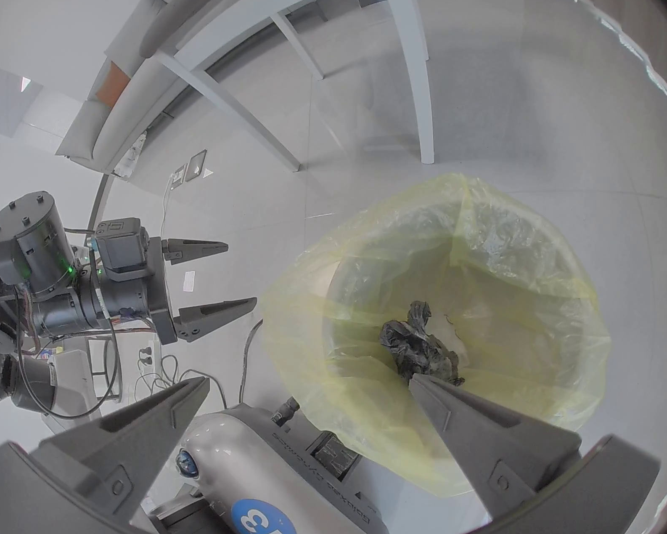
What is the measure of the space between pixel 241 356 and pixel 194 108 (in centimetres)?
136.0

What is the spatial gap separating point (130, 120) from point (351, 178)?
5.711 feet

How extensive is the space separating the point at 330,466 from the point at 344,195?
51.6 cm

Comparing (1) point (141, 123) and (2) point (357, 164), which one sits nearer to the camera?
(2) point (357, 164)

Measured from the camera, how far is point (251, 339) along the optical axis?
0.507 metres

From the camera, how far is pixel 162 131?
1099 mm

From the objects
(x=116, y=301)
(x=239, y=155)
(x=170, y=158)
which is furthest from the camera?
(x=170, y=158)

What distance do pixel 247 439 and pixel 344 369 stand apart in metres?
0.184

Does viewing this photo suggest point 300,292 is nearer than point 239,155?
Yes

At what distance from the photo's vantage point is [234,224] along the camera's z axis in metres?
0.593

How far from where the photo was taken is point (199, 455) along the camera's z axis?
206 mm

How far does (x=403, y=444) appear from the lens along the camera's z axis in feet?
0.477

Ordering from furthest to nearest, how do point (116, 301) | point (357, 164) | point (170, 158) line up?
point (170, 158) > point (357, 164) > point (116, 301)

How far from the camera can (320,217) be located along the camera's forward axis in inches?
19.16

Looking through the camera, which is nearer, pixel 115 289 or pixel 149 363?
pixel 115 289

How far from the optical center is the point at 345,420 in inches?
6.11

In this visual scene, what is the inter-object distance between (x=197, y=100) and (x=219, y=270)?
3.798ft

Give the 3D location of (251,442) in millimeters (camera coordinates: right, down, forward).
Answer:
(-100, 230, 220)

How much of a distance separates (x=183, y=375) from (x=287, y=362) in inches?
27.00

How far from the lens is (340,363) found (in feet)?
0.608

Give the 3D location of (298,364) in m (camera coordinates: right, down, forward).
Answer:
(-0.030, 0.087, 0.182)

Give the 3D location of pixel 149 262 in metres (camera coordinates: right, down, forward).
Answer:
(-0.153, -0.004, 0.143)

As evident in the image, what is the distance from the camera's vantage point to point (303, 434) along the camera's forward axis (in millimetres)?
420
